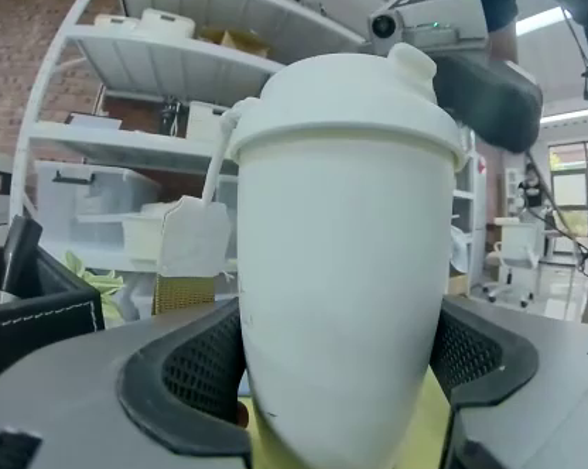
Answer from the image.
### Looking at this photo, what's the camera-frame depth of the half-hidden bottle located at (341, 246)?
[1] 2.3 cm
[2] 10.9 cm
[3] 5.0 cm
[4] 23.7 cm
[3] 5.0 cm

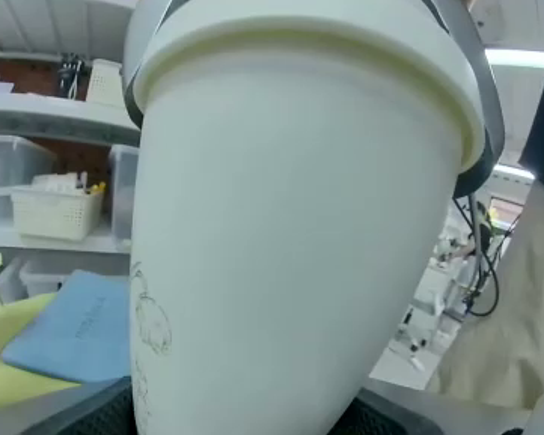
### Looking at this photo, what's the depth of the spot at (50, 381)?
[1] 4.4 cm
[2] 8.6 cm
[2] 8.6 cm

